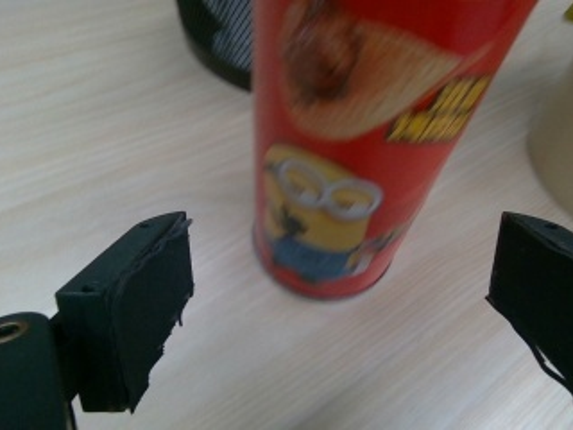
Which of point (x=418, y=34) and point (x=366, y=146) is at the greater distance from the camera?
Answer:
Probably point (x=366, y=146).
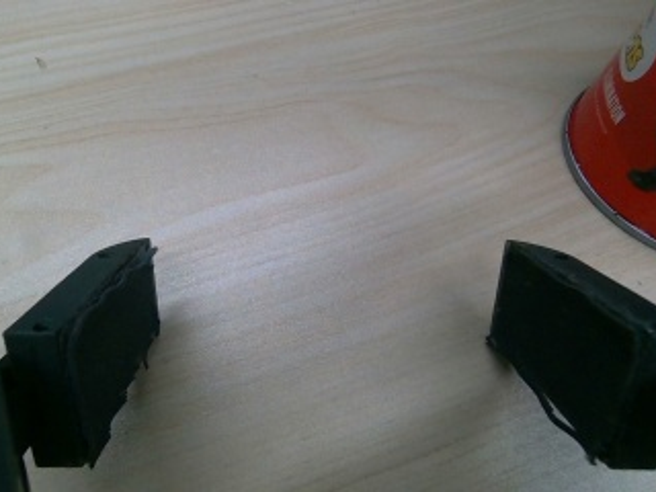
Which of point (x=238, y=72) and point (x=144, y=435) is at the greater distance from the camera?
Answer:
Probably point (x=238, y=72).
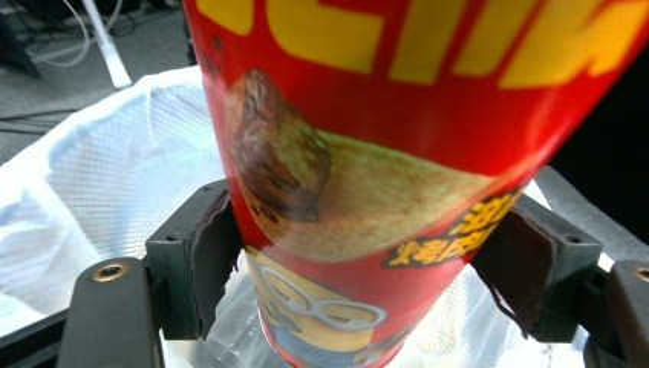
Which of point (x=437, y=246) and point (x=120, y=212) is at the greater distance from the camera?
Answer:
Probably point (x=120, y=212).
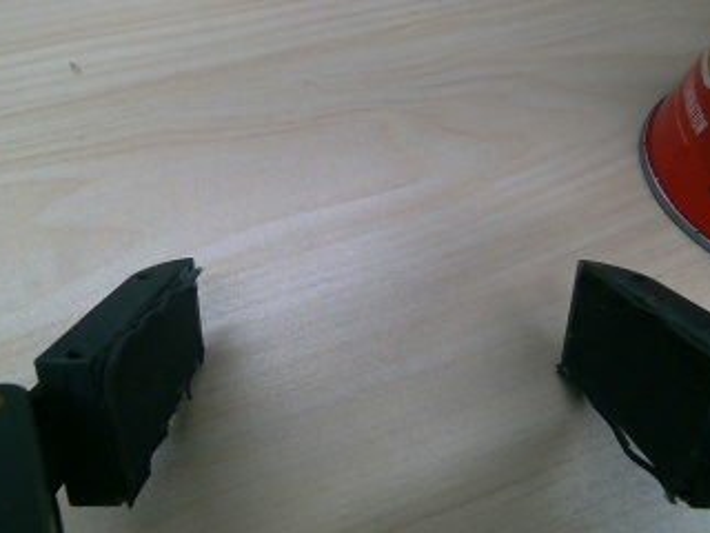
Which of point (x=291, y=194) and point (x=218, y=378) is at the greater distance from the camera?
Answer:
Probably point (x=291, y=194).
